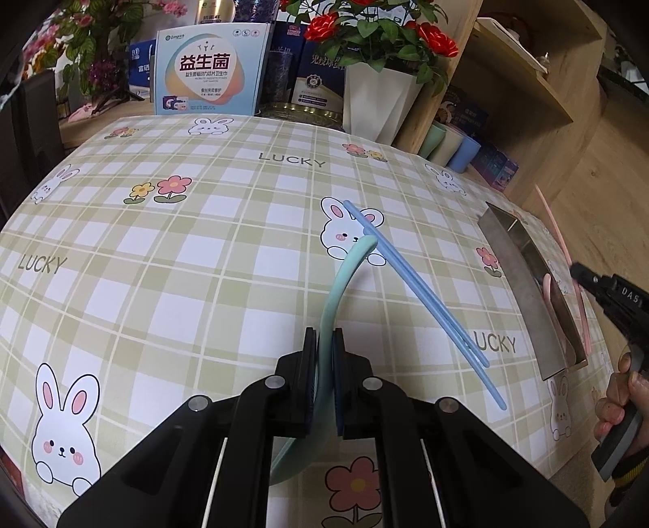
I'd like the distance from the camera to the table at (122,260). (Unit: millimetres) Somewhere near 160 mm.
From the camera, how far is the blue-and-white printed box at (209,77) in millimetres? Around 390 mm.
Distance of the steel tray at (523,284) from the lens in millimetres? Depth: 246 mm.
Compute the norm of the vector from the table at (122,260) to the green spoon at (341,284). (Unit: millimetres) I'd say 181 mm.
Depth of the green spoon at (341,284) from the viewer in millimetres? Looks like 141 mm.
From where this photo was taken, how far away is the spot at pixel (119,169) in millimetres? Looks like 231 mm.
Let me know the depth of the spot at pixel (465,355). (Unit: millimetres) 186 mm, roughly.
Camera-to-spot at pixel (229,210) range in millimetres? Depth: 226 mm.
